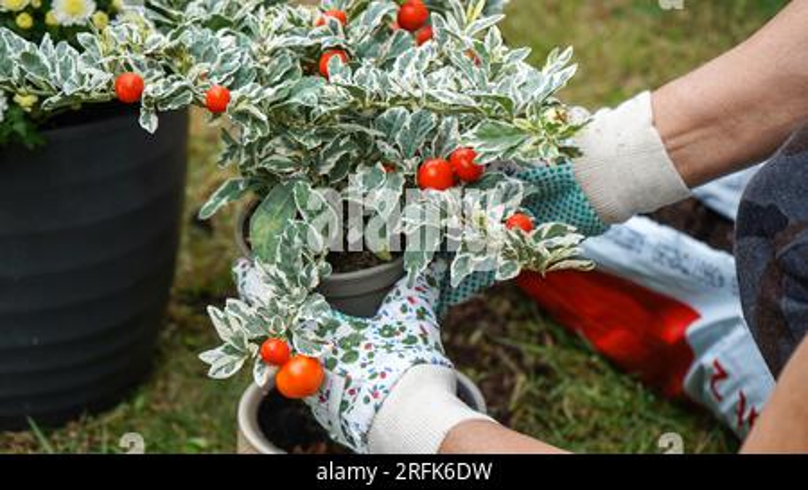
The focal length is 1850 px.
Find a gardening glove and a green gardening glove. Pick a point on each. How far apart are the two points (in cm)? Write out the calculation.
Gardening glove: at (386, 374), depth ≈ 135.1 cm
Green gardening glove: at (541, 209), depth ≈ 148.7 cm
Difference across the image ≈ 17.4 cm
Depth difference = 148.7 - 135.1 = 13.6 cm
Distance = sqrt(difference across the image^2 + depth difference^2) = sqrt(17.4^2 + 13.6^2) = 22.1 cm
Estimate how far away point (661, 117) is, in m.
1.465
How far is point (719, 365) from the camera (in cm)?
167.1
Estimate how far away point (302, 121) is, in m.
1.399
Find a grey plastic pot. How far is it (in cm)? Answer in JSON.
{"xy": [268, 447], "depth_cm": 148.8}
